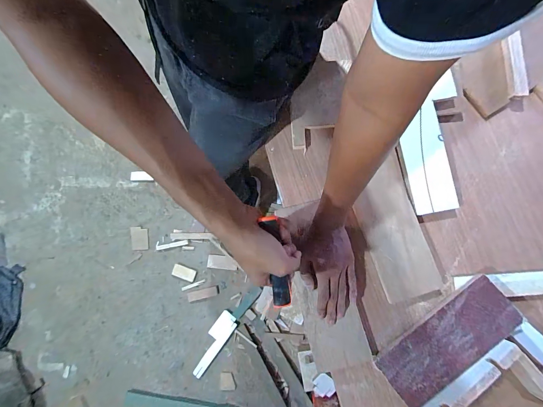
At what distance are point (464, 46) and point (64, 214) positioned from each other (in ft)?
5.043

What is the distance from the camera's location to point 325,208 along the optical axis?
1.460 feet

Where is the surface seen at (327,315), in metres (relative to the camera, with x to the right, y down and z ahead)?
(0.096, 0.191, 0.476)

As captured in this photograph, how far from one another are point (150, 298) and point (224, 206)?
1.133 m

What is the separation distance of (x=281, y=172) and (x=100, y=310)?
3.770 ft

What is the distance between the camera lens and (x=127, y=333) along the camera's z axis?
1197 millimetres

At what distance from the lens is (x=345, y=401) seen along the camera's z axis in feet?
1.550

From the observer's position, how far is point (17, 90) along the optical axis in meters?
1.447

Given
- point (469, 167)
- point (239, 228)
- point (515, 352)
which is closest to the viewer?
point (239, 228)

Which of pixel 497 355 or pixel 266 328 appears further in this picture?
pixel 266 328

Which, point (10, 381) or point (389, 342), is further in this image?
point (10, 381)

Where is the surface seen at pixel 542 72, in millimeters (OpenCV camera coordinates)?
(546, -264, 563)

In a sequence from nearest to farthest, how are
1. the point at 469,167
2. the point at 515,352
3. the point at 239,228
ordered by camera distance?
the point at 239,228
the point at 515,352
the point at 469,167

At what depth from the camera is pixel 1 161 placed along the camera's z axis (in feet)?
4.432

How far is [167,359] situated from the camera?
116.1 centimetres

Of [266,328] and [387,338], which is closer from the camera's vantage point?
[387,338]

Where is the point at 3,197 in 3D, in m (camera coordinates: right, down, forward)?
(-1.267, -0.028, 1.319)

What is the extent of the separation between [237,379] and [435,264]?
0.998 m

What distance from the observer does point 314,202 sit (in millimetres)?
534

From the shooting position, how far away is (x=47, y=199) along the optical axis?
129.7cm

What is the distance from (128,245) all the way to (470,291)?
1250 millimetres

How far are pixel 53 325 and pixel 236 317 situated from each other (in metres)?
0.791

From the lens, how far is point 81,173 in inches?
51.72
